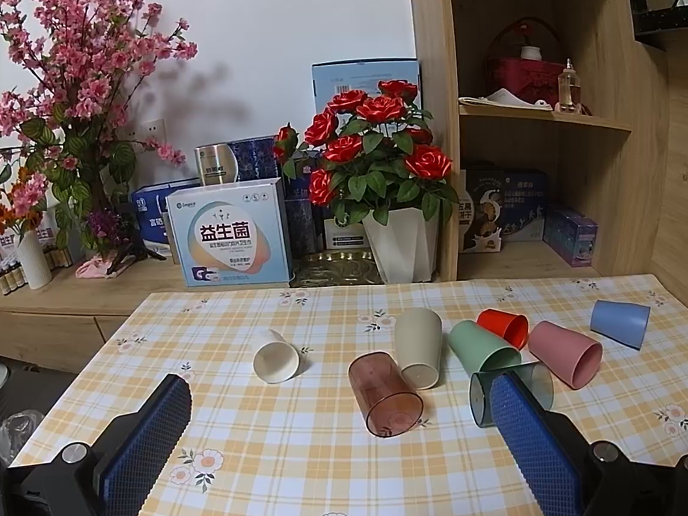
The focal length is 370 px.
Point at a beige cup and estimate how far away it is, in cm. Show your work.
Pixel: (418, 337)
Edges: (395, 348), (441, 348)
Size in pixels = 441 - 395 = 46 px
Physical size ~ 6.3 cm
Distance = focal length * physical size / size in pixels = 370 * 6.3 / 46 = 50.7 cm
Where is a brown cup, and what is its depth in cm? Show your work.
Pixel: (392, 408)
Edges: (357, 403), (407, 384)
Size in pixels = sqrt((407 - 357)**2 + (403 - 384)**2) = 53 px
Physical size ~ 6.0 cm
Distance = focal length * physical size / size in pixels = 370 * 6.0 / 53 = 41.9 cm
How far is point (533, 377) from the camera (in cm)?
38.0
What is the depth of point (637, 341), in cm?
44.6
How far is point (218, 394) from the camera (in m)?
0.489
